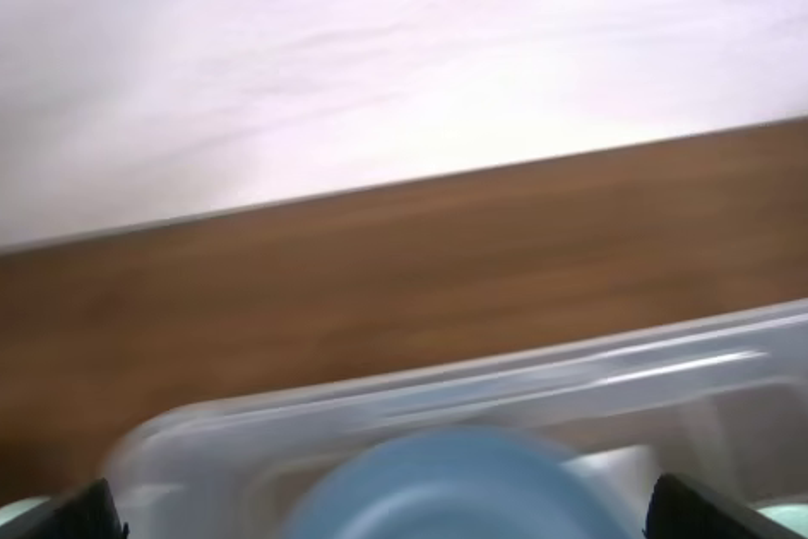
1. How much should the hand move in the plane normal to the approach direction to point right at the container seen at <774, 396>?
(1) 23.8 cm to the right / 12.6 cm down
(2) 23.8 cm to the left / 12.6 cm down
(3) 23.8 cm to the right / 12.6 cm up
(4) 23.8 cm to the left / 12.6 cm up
1
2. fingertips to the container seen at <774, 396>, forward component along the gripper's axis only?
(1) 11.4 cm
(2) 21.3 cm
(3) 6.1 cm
2
